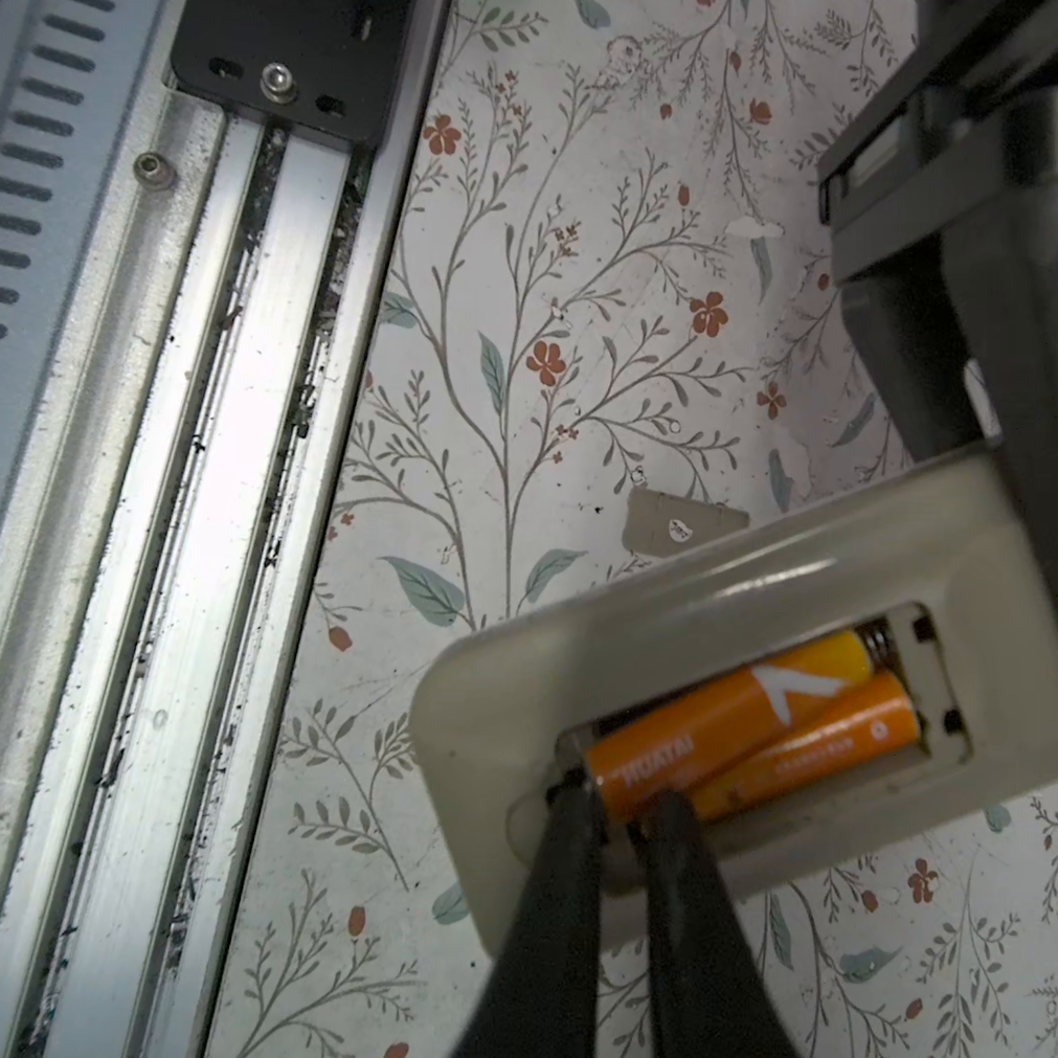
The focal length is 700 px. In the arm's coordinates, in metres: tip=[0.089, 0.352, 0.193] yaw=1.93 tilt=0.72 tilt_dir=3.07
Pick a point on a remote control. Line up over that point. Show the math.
Remote control: at (770, 570)
Going straight down, the gripper lands at: (611, 826)
Offset right in the picture ≈ 0.020 m
Offset up in the picture ≈ 0.032 m
Picture right, in the arm's axes = (cos(yaw), sin(yaw)) = (cos(1.93), sin(1.93)) = (-0.352, 0.936)
Picture up, in the arm's axes = (-sin(yaw), cos(yaw)) = (-0.936, -0.352)
Move = offset right * picture right + offset up * picture up = 0.020 * (-0.352, 0.936) + 0.032 * (-0.936, -0.352) = (-0.037, 0.007) m
New position = tip + move = (0.089, 0.352) + (-0.037, 0.007) = (0.052, 0.359) m
Distance to move = sqrt((-0.037)^2 + 0.007^2) = 0.038 m
Lined up already (within 0.02 m)? 0.038 >= 0.02, so no
